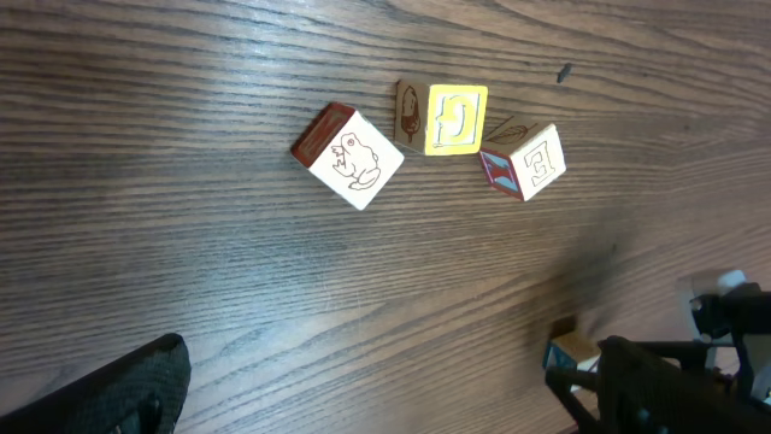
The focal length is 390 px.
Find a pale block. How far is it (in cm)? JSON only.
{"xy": [521, 152], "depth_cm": 19.3}
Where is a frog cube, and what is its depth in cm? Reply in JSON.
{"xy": [343, 150], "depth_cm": 15.2}
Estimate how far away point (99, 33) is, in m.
0.13
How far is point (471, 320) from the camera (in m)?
0.27
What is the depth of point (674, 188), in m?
0.32
